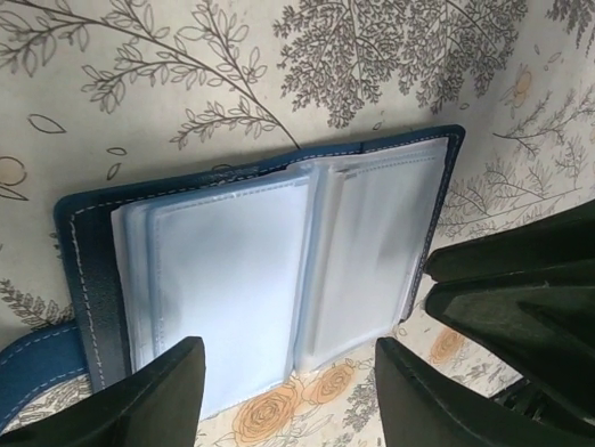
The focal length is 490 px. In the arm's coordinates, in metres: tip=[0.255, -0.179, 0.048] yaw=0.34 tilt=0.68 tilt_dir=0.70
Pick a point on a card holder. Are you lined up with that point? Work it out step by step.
Card holder: pixel (270, 250)
Where the gripper would land if lowered straight down: (242, 294)
Error right in the image ~ 0.012 m
Error up in the image ~ 0.014 m
Image right, in the arm's axes = (cos(yaw), sin(yaw)) = (cos(0.34), sin(0.34)) = (0.943, 0.333)
Image up, in the arm's axes = (-sin(yaw), cos(yaw)) = (-0.333, 0.943)
Move = error right * image right + error up * image up = 0.012 * (0.943, 0.333) + 0.014 * (-0.333, 0.943) = (0.007, 0.017) m
Target = tip + move = (0.255, -0.179) + (0.007, 0.017) = (0.262, -0.162) m
Length of the move = sqrt(0.007**2 + 0.017**2) = 0.018 m
Lined up (within 0.02 m)? 0.018 < 0.02, so yes
